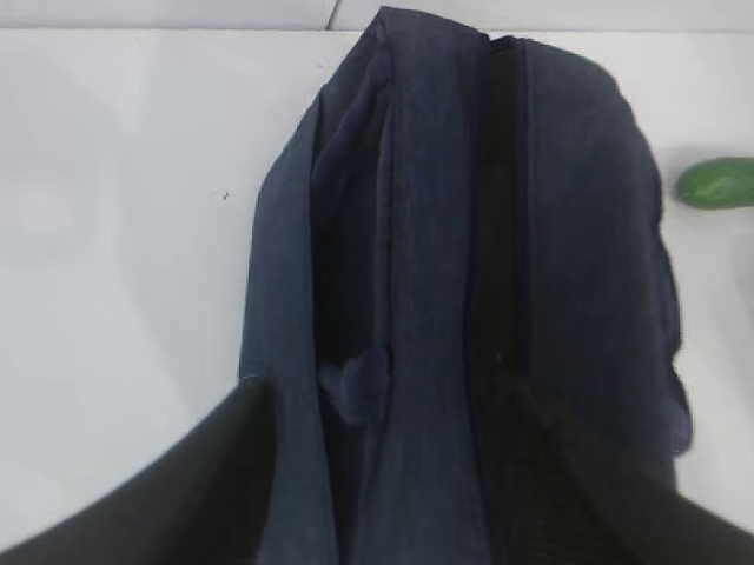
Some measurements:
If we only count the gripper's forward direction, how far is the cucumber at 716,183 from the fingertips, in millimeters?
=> Around 327 millimetres.
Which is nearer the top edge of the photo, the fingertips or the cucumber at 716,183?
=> The cucumber at 716,183.
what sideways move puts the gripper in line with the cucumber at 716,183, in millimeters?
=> Right: 246 millimetres.
